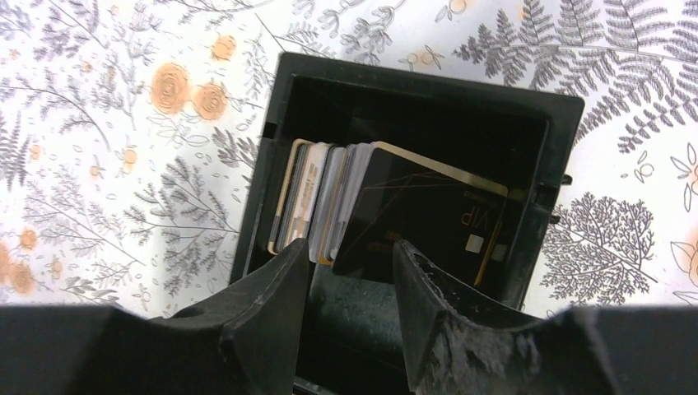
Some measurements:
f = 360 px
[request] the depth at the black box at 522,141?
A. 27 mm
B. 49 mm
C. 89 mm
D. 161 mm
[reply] D
